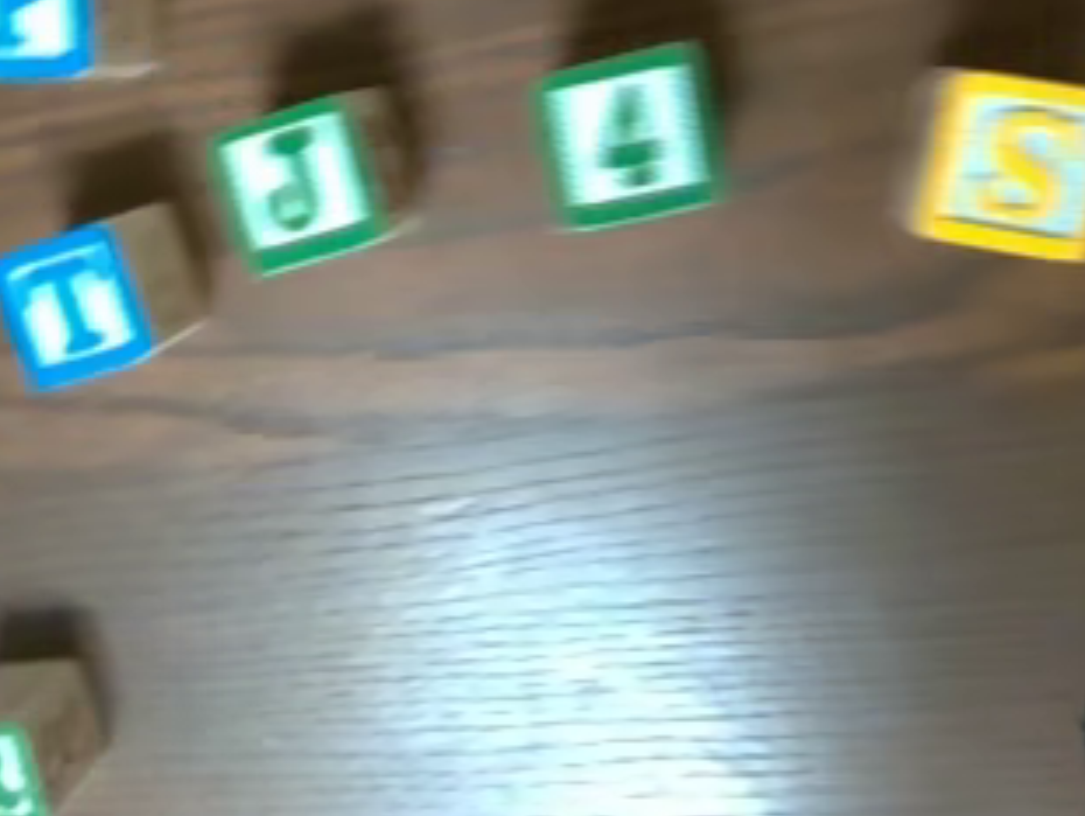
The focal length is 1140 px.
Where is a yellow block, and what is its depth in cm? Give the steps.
Location: (1034, 138)
Edge pixels: (1010, 249), (1040, 80)
Apparent size = sqrt((1040 - 1010)**2 + (249 - 80)**2) = 172 px
Real size ~ 3.0 cm
Depth = focal length * real size / apparent size = 1140 * 3.0 / 172 = 19.9 cm
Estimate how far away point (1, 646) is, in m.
0.304
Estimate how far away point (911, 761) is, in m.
0.261
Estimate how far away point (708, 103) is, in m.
0.235
